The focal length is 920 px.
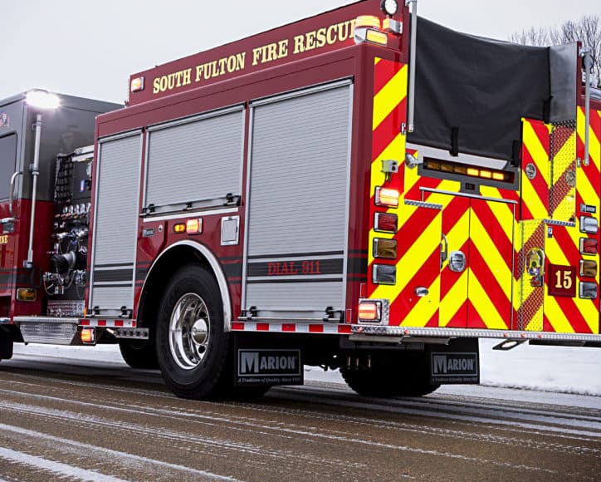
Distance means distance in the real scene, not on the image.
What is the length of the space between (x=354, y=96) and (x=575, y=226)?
252cm

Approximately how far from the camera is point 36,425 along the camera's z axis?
19.3 ft

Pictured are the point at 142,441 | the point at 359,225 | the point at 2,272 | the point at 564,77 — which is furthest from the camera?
the point at 2,272

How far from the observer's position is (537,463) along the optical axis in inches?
195

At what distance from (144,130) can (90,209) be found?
118 centimetres

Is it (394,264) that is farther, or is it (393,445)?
(394,264)

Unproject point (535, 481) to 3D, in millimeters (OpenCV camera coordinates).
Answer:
(1106, 1131, 4390)

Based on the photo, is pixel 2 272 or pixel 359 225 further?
pixel 2 272

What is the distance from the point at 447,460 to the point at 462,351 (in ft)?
10.2

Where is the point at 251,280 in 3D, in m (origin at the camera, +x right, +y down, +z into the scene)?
(-0.41, 0.33, 7.65)

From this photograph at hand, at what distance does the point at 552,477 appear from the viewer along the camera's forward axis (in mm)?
4511

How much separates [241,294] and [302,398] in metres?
1.55

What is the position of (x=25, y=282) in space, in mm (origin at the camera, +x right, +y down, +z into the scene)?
(-3220, 491, 10691)

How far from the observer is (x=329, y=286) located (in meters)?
6.96

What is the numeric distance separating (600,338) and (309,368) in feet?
18.9

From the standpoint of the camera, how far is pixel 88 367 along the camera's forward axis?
1276 centimetres

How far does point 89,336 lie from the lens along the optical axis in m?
9.36

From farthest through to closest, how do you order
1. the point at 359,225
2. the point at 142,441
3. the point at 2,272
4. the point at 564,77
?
the point at 2,272 > the point at 564,77 > the point at 359,225 > the point at 142,441

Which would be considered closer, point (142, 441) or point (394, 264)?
point (142, 441)

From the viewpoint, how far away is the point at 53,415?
6.45 metres

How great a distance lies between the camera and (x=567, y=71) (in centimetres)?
825

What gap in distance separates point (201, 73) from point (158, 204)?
1.31 metres

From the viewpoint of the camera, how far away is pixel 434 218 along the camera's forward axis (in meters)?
7.26
